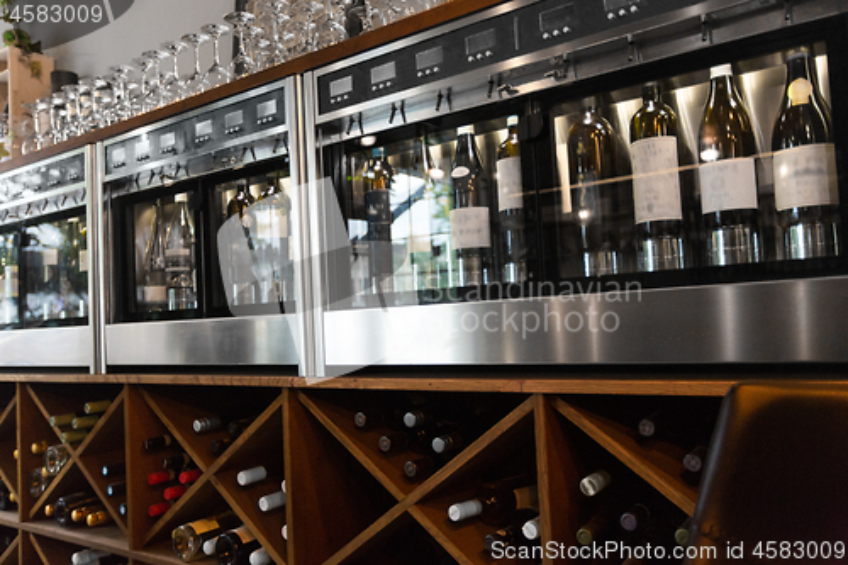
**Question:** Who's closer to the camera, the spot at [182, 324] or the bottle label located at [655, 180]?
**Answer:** The bottle label located at [655, 180].

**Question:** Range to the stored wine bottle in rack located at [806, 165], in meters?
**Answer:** 1.37 m.

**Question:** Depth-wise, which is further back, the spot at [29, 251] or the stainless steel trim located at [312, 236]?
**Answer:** The spot at [29, 251].

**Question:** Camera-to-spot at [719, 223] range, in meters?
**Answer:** 1.42 m.

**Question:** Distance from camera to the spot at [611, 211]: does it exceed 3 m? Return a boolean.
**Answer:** False

